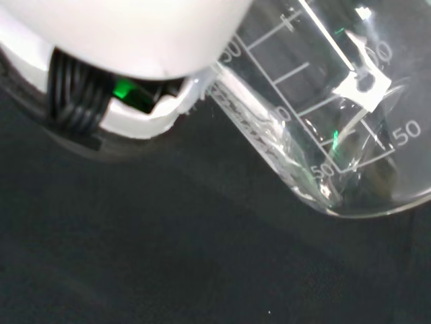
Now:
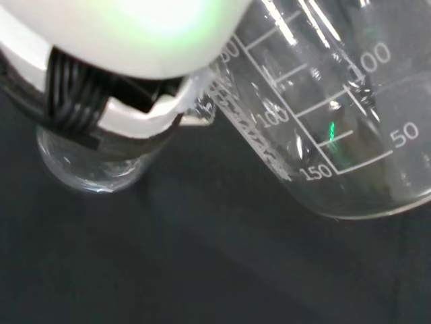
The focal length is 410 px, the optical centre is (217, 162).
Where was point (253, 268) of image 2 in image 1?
[249, 205]
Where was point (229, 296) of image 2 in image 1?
[223, 235]
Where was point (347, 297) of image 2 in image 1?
[352, 233]
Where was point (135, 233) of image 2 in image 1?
[114, 170]
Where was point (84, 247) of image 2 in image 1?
[55, 185]
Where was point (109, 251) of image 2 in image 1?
[85, 189]
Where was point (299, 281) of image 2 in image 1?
[299, 217]
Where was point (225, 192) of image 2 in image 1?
[216, 123]
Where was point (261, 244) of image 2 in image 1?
[258, 179]
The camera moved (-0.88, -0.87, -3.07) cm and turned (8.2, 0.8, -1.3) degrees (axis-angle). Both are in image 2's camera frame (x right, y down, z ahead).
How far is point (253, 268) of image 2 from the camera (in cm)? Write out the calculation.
Match in image 1: (249, 205)
Lens distortion: small
With the camera's turn undone = (249, 205) rotated by (-8.2, -0.8, 1.3) degrees = (242, 266)
Shift in x = 242 - 253 = -11 px
Pixels from centre = 242 - 217 = 25 px
Depth = (focal length · move right - pixels from centre · move ahead) / shift = (410 · (-0.88) - 25 · (-3.07)) / (-11) = (-360.8 - (-76.75)) / (-11) = -284.05 / (-11) = 25.8 cm
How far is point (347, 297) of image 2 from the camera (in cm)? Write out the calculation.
Match in image 1: (352, 233)
Lens distortion: small
With the camera's turn undone = (352, 233) rotated by (-8.2, -0.8, 1.3) degrees = (348, 298)
Shift in x = 348 - 347 = 1 px, too small to triangulate
Estimated depth ≈ 28.2 cm
